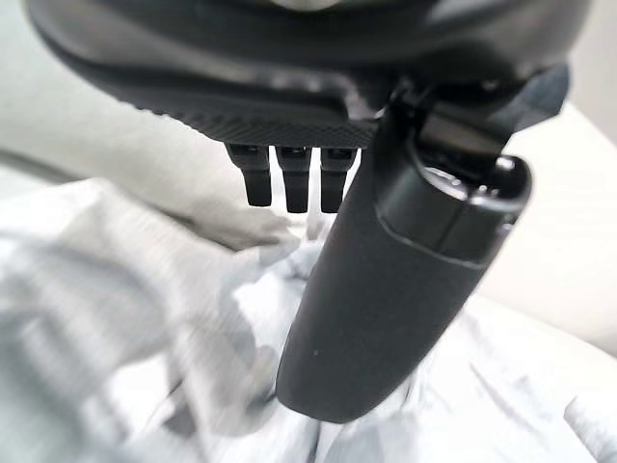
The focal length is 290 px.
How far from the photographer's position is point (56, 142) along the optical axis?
0.199 meters

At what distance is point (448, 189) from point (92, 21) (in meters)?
0.065

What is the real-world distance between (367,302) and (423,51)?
0.050 m

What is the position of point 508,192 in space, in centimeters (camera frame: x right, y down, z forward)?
(3.3, -0.9, 5.2)

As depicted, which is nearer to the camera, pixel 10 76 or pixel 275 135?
pixel 275 135

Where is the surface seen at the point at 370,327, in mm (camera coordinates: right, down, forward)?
(12, 21, 73)

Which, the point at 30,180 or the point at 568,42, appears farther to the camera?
the point at 30,180

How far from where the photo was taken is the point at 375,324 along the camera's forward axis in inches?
2.82

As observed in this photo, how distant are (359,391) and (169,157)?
0.650ft

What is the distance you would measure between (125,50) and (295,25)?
0.030 m

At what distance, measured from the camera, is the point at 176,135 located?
20.4cm

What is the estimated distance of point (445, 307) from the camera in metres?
0.065

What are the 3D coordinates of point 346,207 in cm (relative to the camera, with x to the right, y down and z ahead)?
(0.5, -0.8, 6.4)

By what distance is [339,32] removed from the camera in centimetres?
4.6

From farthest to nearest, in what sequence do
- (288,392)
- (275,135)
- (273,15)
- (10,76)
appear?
(10,76) > (288,392) > (275,135) > (273,15)

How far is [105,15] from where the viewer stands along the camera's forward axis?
0.047 m

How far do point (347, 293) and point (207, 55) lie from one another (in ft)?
0.181

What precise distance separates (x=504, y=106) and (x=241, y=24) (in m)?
0.044

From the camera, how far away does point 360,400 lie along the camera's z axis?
10.0cm

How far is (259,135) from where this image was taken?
2.91 inches

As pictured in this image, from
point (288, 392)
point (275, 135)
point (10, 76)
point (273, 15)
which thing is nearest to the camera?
point (273, 15)

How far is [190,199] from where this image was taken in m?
0.222
